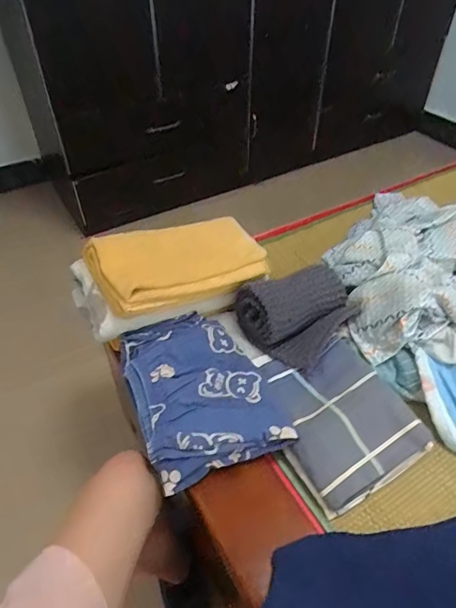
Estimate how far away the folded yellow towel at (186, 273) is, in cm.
78.2
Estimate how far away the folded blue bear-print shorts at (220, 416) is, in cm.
69.7
